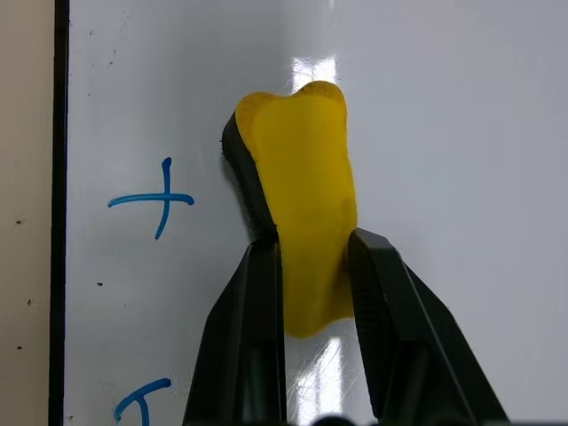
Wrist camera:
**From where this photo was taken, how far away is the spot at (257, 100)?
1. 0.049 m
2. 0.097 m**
2

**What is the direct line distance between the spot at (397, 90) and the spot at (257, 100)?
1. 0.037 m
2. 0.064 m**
2

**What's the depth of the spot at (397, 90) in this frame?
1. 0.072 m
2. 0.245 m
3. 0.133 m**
3

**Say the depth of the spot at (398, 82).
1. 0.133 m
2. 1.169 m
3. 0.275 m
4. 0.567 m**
1

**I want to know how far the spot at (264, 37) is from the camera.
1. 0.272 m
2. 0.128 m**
2

